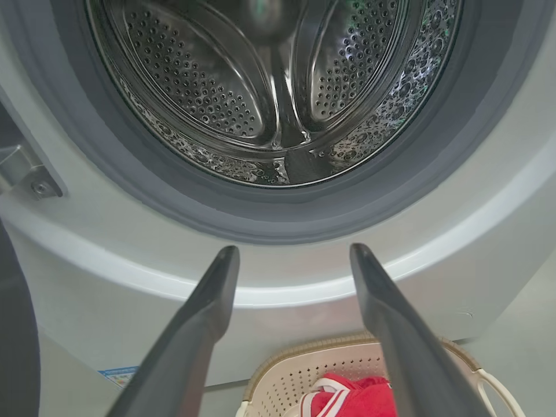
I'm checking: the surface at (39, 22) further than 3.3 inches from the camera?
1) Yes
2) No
1
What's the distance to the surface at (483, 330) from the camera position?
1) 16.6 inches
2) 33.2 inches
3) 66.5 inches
1
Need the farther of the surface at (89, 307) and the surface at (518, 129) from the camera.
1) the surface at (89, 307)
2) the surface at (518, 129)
1
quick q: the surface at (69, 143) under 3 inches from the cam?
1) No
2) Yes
1
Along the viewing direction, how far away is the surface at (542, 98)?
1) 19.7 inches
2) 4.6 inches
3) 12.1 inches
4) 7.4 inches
4
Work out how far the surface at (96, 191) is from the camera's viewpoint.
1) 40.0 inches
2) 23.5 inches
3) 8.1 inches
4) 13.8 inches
3
